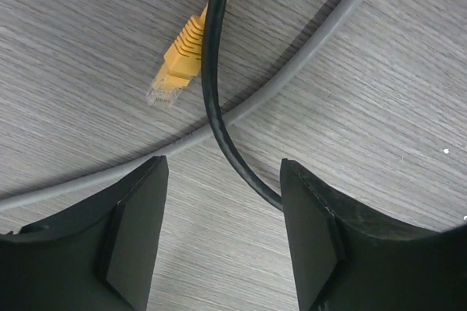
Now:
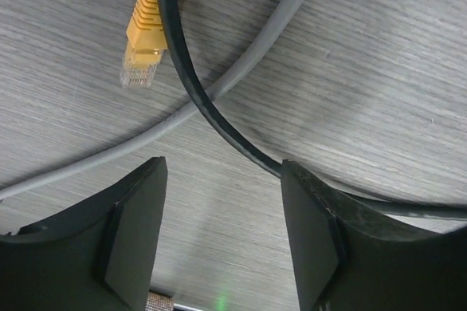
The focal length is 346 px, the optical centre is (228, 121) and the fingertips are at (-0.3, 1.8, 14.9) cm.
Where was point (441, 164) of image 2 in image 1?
[404, 197]
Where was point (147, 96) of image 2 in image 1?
[161, 119]
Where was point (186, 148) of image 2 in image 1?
[185, 173]
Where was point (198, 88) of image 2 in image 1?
[218, 113]
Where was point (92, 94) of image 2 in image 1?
[106, 113]
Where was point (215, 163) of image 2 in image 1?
[209, 189]
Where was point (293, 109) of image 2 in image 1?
[292, 140]
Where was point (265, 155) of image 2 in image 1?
[260, 180]
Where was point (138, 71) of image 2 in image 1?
[163, 92]
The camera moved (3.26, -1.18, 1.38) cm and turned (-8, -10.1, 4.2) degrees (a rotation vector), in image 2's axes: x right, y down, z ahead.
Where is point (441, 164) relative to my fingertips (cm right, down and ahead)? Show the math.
Match in image 1: (404, 197)
Lens distortion: small
Corrected for the turn = (404, 197) rotated by (8, 10.1, -4.2) degrees = (489, 137)
Parallax in x = 489 − 441 = 48 px
Pixels from centre = 489 − 228 = 261 px
Depth = (focal length × move right − pixels from centre × move ahead) / parallax = (346 × 3.26 − 261 × 1.38) / 48 = (1127.96 − 360.18) / 48 = 767.78 / 48 = 16.0 cm
Right of the camera = (x − centre x) × depth / focal length = (441 − 228) × 16.0 / 346 = 9.8 cm
Down from the camera = (y − centre y) × depth / focal length = (164 − 121) × 16.0 / 346 = 2.0 cm
Offset = (right, down, depth) − fingertips = (9.8, 2.0, 16.0) − (-0.3, 1.8, 14.9) = (10.1, 0.2, 1.1) cm
Would the fingertips close on that exact spot? no
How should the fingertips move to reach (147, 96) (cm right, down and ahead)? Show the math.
Match in image 1: (161, 119)
Lens distortion: small
Corrected for the turn = (161, 119) rotated by (8, 10.1, -4.2) degrees = (221, 73)
Parallax in x = 221 − 147 = 74 px
Pixels from centre = 221 − 228 = -7 px
Depth = (focal length × move right − pixels from centre × move ahead) / parallax = (346 × 3.26 − (-7) × 1.38) / 74 = (1127.96 − (-9.66)) / 74 = 1137.62 / 74 = 15.4 cm
Right of the camera = (x − centre x) × depth / focal length = (147 − 228) × 15.4 / 346 = -3.6 cm
Down from the camera = (y − centre y) × depth / focal length = (96 − 121) × 15.4 / 346 = -1.1 cm
Offset = (right, down, depth) − fingertips = (-3.6, -1.1, 15.4) − (-0.3, 1.8, 14.9) = (-3.3, -2.9, 0.5) cm
Would the fingertips close on that exact spot? no
